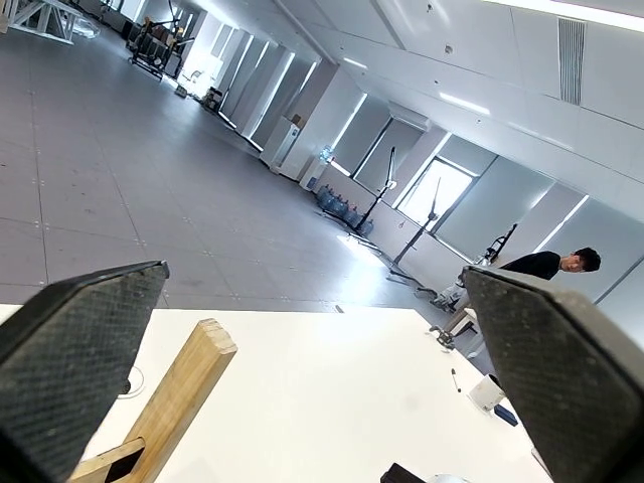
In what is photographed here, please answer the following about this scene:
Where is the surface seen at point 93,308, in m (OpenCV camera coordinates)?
(-0.048, 0.011, 0.065)

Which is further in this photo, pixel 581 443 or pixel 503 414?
pixel 503 414

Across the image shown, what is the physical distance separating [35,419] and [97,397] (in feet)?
0.076

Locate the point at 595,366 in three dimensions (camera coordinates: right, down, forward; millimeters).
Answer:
(50, 20, 55)

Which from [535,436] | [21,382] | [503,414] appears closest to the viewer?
[21,382]

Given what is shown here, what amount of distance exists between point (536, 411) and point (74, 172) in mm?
2657

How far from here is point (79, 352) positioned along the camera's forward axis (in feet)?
0.199

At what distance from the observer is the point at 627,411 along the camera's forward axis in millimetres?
51

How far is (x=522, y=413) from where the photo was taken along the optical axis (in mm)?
72

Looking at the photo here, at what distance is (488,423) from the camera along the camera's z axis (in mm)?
918

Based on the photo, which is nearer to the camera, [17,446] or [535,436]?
[17,446]

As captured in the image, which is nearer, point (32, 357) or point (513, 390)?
point (32, 357)

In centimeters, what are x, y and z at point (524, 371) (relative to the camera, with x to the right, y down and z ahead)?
(4.6, 2.6, 6.9)

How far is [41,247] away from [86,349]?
1824 mm

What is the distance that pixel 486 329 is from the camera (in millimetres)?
85

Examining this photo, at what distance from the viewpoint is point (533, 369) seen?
2.63 inches

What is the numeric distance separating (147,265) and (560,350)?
0.107 meters

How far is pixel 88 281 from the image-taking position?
6.6 centimetres

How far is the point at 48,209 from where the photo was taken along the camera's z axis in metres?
1.616

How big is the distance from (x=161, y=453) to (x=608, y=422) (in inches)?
10.09

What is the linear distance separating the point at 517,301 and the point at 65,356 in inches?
3.69

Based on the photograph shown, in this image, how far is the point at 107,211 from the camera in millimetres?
1897

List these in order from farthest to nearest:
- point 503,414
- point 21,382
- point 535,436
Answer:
1. point 503,414
2. point 535,436
3. point 21,382
